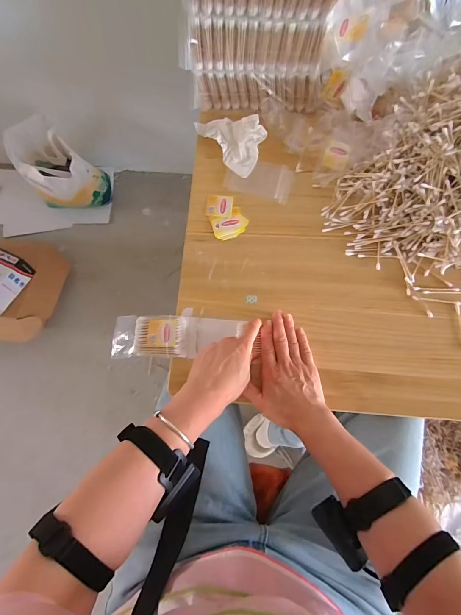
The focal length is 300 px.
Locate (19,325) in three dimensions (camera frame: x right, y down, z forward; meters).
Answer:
(-0.743, 0.062, 1.068)

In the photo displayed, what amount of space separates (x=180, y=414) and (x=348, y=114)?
55.9 centimetres

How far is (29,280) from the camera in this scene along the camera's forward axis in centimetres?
110.3

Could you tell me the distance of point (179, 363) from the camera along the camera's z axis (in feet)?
1.532

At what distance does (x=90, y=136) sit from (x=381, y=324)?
1.279m

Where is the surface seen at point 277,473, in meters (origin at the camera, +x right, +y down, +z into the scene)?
(0.079, 0.279, 0.505)

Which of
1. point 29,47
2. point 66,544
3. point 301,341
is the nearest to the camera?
point 66,544

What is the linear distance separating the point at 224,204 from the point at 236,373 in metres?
0.304

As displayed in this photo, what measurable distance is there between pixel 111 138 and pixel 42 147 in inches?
10.03

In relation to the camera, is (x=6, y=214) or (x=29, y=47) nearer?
(x=6, y=214)

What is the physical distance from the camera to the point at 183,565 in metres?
0.331

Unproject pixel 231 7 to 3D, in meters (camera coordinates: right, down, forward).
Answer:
(0.001, -0.419, 0.433)

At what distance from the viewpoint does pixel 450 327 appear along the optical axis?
1.609 ft

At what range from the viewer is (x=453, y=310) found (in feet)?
1.625

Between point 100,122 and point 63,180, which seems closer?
point 63,180

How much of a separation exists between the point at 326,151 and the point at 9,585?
2.145ft

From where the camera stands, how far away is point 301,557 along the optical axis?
0.361 meters

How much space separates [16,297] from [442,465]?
1.457 metres

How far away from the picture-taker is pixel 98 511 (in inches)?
10.17

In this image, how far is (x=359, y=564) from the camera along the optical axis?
1.097ft

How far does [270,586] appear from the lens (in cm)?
29.7

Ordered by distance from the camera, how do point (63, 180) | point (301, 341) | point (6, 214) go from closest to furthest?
point (301, 341), point (63, 180), point (6, 214)

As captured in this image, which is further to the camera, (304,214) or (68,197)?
(68,197)
